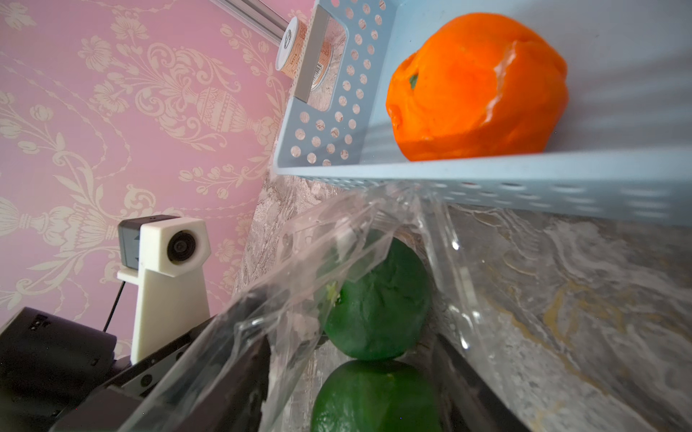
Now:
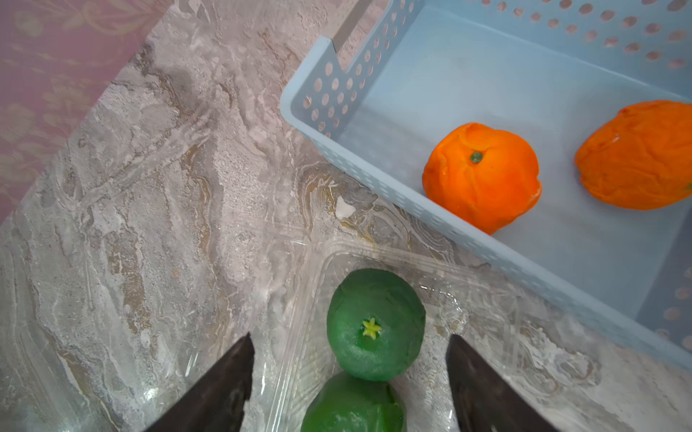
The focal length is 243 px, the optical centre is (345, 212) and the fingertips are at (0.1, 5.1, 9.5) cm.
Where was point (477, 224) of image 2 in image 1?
[447, 156]
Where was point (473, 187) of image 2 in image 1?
[421, 117]
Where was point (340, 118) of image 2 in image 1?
[347, 148]
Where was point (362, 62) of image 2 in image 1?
[343, 93]
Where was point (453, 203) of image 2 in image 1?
[417, 151]
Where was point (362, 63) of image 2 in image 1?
[344, 94]
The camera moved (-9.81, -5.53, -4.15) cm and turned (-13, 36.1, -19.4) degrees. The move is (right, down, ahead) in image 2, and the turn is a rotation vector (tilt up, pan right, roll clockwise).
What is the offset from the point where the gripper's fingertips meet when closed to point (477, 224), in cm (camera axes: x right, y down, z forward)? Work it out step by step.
Match in image 1: (447, 156)
Lens distortion: small
With the camera's turn undone = (447, 156) rotated by (13, -36.1, 19.4) degrees = (313, 112)
Parallax in x = 313 - 477 = -164 px
Pixels from centre = 313 - 345 = -32 px
Depth = (focal length · move right - pixels from centre · move ahead) / parallax = (243 · (-9.81) - (-32) · (-4.15)) / (-164) = (-2383.83 - 132.8) / (-164) = -2516.63 / (-164) = 15.3 cm
Right of the camera = (x - centre x) · depth / focal length = (477 - 345) · 15.3 / 243 = 8.3 cm
Down from the camera = (y - centre y) · depth / focal length = (224 - 212) · 15.3 / 243 = 0.8 cm
Offset = (right, down, depth) - fingertips = (8.3, 0.8, 15.3) - (0.1, 5.1, 9.5) = (8.2, -4.3, 5.8) cm
Between the fingers? no
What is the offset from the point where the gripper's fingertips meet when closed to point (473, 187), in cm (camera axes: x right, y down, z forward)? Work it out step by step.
Match in image 1: (421, 117)
Lens distortion: small
With the camera's turn undone = (421, 117) rotated by (13, -36.1, 19.4) degrees = (305, 58)
Parallax in x = 305 - 473 = -168 px
Pixels from centre = 305 - 345 = -40 px
Depth = (focal length · move right - pixels from centre · move ahead) / parallax = (243 · (-9.81) - (-40) · (-4.15)) / (-168) = (-2383.83 - 166) / (-168) = -2549.83 / (-168) = 15.2 cm
Right of the camera ≈ 8.0 cm
Down from the camera ≈ -1.4 cm
Offset = (right, down, depth) - fingertips = (8.0, -1.4, 15.2) - (0.1, 5.1, 9.5) = (7.9, -6.5, 5.7) cm
Between the fingers? no
